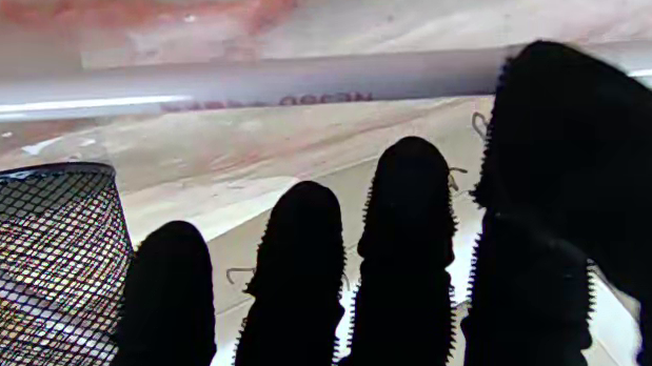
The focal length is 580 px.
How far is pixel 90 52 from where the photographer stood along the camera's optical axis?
15.6 cm

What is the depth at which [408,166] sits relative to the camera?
5.07 inches

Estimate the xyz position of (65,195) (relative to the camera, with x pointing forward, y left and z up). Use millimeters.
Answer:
(251, 107, -5)

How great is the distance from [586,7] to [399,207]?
0.188 m

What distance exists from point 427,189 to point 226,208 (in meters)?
0.377

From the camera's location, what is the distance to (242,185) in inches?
17.23

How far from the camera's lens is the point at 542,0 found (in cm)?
22.8

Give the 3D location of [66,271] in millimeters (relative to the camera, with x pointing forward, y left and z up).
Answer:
(247, 105, -36)

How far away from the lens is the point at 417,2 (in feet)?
0.627

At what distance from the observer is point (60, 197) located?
0.249 meters

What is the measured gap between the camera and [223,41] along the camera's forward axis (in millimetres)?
176

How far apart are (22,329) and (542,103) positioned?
228 mm

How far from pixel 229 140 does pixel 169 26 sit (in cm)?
15.4

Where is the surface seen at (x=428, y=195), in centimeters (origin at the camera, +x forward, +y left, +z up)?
(12.6, -2.3, -0.3)

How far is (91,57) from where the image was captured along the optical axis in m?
0.159

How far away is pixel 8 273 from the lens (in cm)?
23.8
